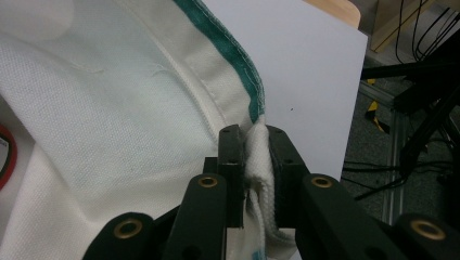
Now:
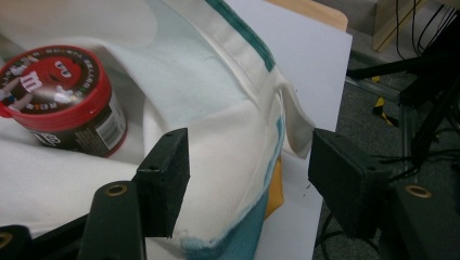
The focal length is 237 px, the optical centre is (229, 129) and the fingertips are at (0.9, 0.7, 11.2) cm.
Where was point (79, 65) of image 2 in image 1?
out of view
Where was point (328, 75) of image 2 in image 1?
[339, 83]
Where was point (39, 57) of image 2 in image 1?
out of view
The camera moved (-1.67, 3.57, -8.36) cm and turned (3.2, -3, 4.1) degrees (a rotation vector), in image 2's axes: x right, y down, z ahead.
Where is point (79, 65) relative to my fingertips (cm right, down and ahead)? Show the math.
Same point in image 1: out of view, so can't triangulate
Estimated depth: about 16.0 cm
Right of the camera = (x - centre x) * depth / focal length = (79 - 229) * 16.0 / 237 = -10.1 cm
Down from the camera = (y - centre y) * depth / focal length = (65 - 129) * 16.0 / 237 = -4.3 cm
Offset = (right, down, depth) - fingertips = (-10.1, -4.3, 16.0) - (0.9, 0.7, 11.2) = (-11.0, -5.0, 4.8) cm
Is that point where the fingertips would close? no
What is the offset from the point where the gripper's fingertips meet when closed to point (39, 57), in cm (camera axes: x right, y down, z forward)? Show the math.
Same point in image 1: out of view, so can't triangulate
Estimated depth: about 15.9 cm
Right of the camera: about -12.9 cm
Down from the camera: about -4.9 cm
Offset = (right, down, depth) - fingertips = (-12.9, -4.9, 15.9) - (0.9, 0.7, 11.2) = (-13.8, -5.6, 4.7) cm
Is that point where the fingertips would close? no
